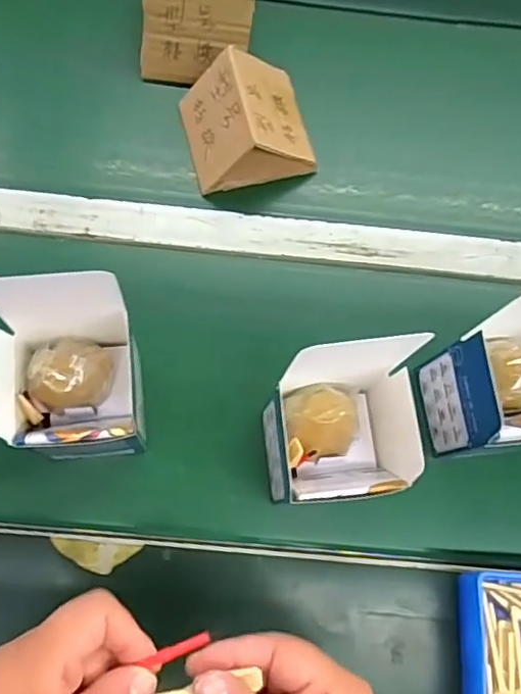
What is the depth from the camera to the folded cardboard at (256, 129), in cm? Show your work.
Edge pixels: (229, 45), (264, 183)
Physical span parallel to the image plane: about 13.0 cm
Span in the image = sqrt((264 - 229)^2 + (183 - 45)^2) = 142 px
Focal length: about 590 px
Distance = focal length * physical span / span in the image = 590 * 13.0 / 142 = 54.0 cm
